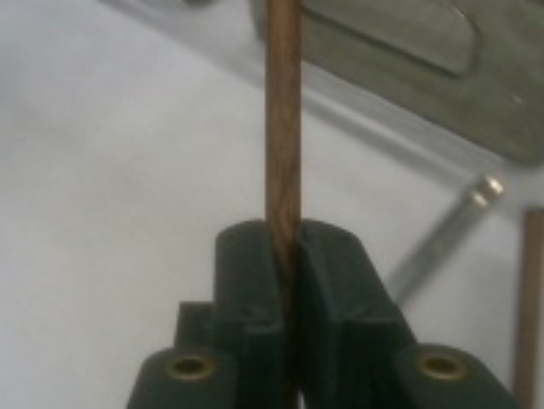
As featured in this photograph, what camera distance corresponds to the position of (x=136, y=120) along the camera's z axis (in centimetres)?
28.1

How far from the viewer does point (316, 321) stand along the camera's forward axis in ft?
0.253

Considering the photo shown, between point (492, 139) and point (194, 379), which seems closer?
point (194, 379)

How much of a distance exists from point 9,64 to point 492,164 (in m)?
0.247

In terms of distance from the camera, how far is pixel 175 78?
0.962ft

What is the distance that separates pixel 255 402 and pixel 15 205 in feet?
0.736

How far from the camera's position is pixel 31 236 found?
0.825ft

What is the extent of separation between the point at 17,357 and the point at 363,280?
18.5 cm

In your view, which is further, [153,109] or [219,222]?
[153,109]

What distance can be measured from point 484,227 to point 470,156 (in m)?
0.033

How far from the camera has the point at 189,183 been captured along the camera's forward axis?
256 mm

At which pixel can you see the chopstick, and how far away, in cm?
(280, 62), 9.1 cm

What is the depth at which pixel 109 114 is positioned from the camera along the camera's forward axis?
28.6 centimetres

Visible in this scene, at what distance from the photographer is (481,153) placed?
9.66 inches

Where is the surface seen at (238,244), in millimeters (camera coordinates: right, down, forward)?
(-5, 6, 86)

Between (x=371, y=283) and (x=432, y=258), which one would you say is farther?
(x=432, y=258)

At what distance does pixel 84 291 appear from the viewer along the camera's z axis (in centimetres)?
23.3

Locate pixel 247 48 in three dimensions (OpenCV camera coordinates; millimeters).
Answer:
(-13, -76, 298)
